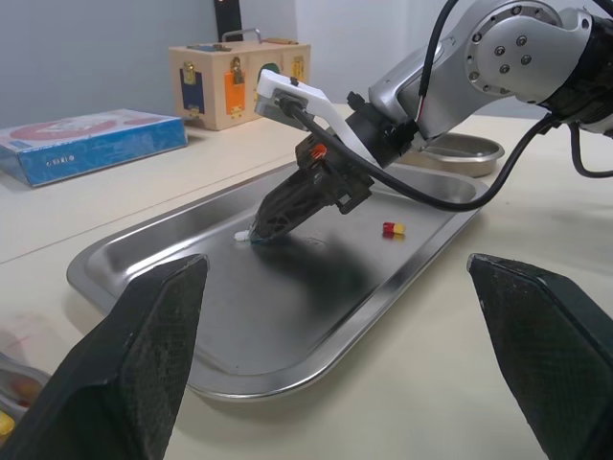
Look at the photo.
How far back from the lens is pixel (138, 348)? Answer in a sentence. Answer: From the viewpoint of this photo, pixel (138, 348) is 6.1 cm away.
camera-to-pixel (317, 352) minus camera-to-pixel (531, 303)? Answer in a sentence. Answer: The distance from the camera to pixel (317, 352) minus the distance to pixel (531, 303) comes out to 10.0 cm.
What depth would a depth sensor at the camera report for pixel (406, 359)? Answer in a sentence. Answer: Pixel (406, 359) sits 20.0 cm from the camera.
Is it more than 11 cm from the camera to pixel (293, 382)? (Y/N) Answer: Y
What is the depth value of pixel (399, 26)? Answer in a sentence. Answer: Measured from the camera, pixel (399, 26) is 95.6 cm away.
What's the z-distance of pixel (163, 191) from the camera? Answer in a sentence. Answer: In camera coordinates, pixel (163, 191) has a depth of 44.6 cm.
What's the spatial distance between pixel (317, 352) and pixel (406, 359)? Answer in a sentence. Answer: The estimated distance from pixel (406, 359) to pixel (317, 352) is 5.5 cm.
